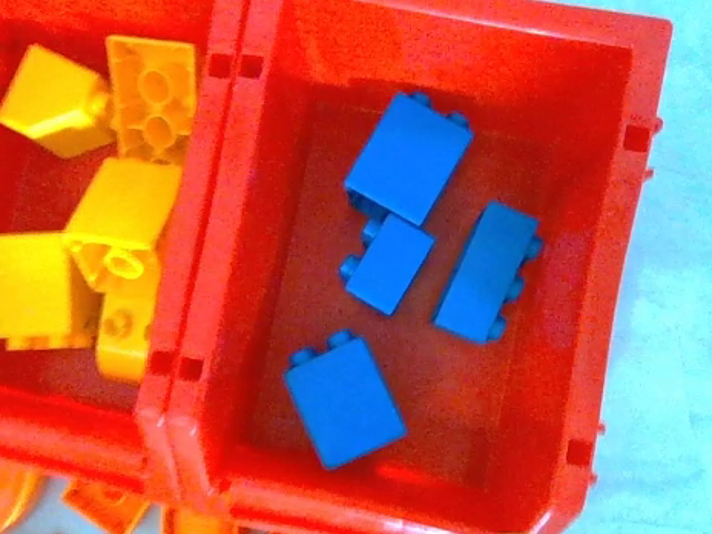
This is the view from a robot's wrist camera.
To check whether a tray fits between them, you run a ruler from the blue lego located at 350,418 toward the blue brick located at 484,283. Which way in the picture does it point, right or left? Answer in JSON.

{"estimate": "right"}

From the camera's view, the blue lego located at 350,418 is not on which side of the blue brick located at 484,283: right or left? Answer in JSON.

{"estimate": "right"}

